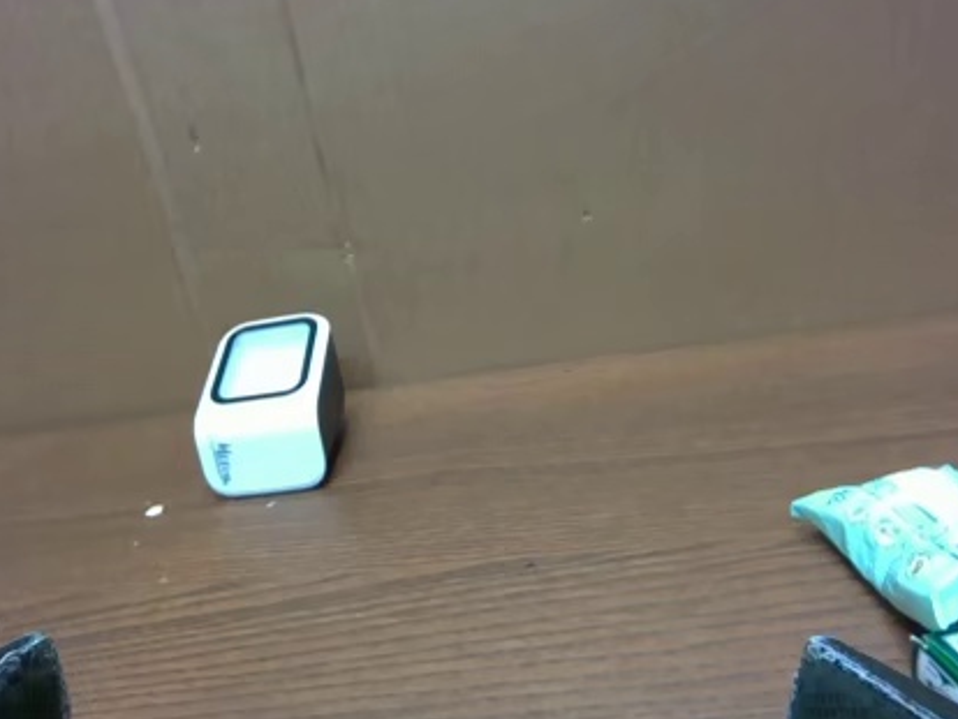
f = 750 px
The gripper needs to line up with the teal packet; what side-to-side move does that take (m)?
0.202 meters right
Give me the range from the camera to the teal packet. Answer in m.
approximately 0.291 meters
